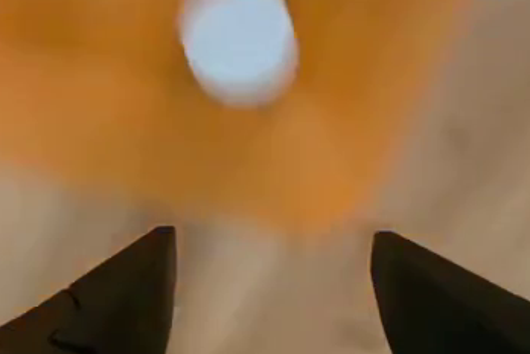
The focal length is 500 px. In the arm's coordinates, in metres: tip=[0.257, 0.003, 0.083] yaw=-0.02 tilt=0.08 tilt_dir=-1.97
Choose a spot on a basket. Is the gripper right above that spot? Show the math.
Basket: pixel (52, 61)
Where the gripper would land: (270, 120)
Offset right in the picture ≈ -0.083 m
Offset up in the picture ≈ 0.023 m
Picture right, in the arm's axes = (cos(yaw), sin(yaw)) = (cos(-0.02), sin(-0.02)) = (1.000, -0.020)
Picture up, in the arm's axes = (-sin(yaw), cos(yaw)) = (0.020, 1.000)
Move = offset right · picture right + offset up · picture up = -0.083 · (1.000, -0.020) + 0.023 · (0.020, 1.000) = (-0.083, 0.025) m
New position = tip + move = (0.257, 0.003) + (-0.083, 0.025) = (0.174, 0.028) m
Distance to move = √((-0.083)² + 0.025²) = 0.087 m
Lined up (within 0.02 m)? 0.087 ≥ 0.02, so no
